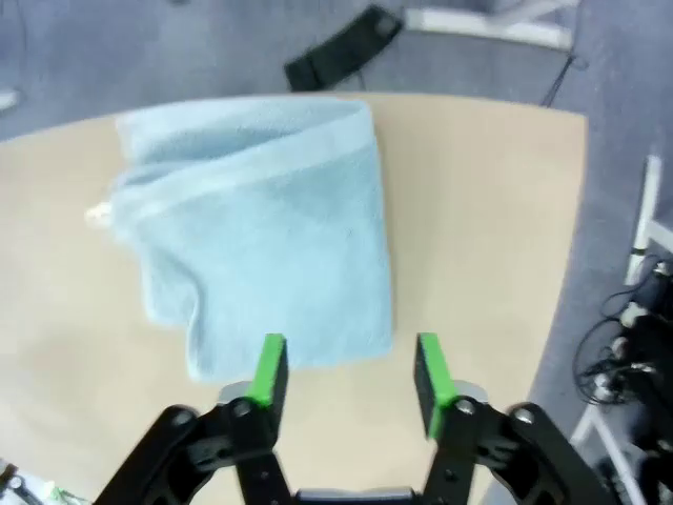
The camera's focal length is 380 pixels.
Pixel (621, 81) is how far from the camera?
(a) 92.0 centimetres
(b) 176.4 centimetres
a
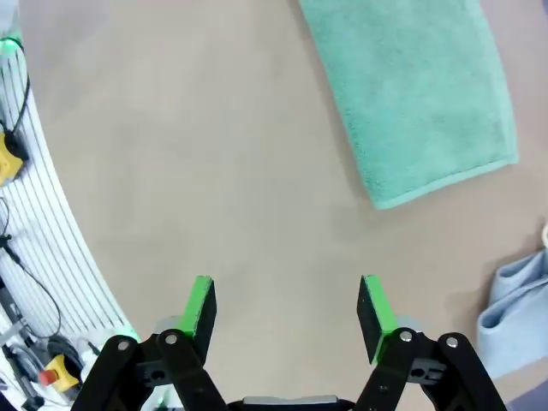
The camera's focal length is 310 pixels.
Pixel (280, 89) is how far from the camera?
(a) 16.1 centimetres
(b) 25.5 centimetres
b
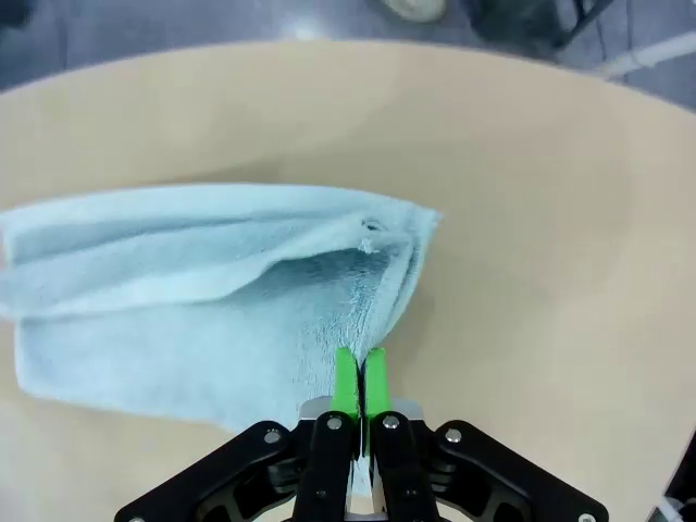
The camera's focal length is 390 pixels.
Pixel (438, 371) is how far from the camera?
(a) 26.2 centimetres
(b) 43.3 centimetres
a
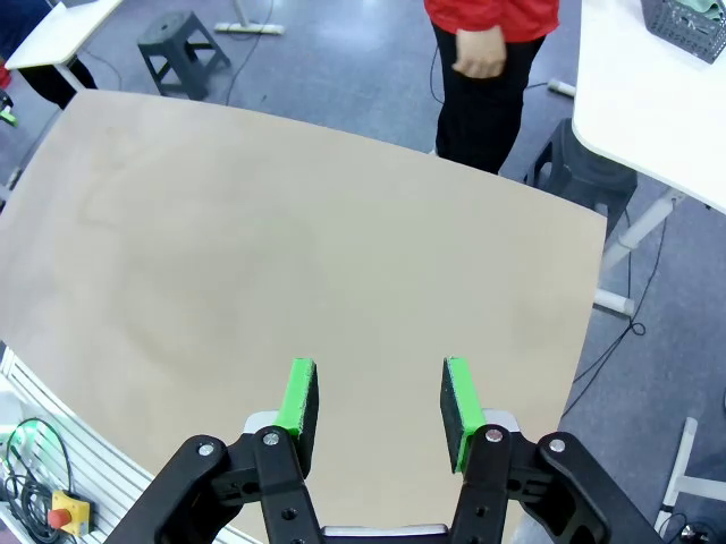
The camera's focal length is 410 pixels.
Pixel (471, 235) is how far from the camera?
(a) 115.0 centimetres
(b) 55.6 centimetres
b
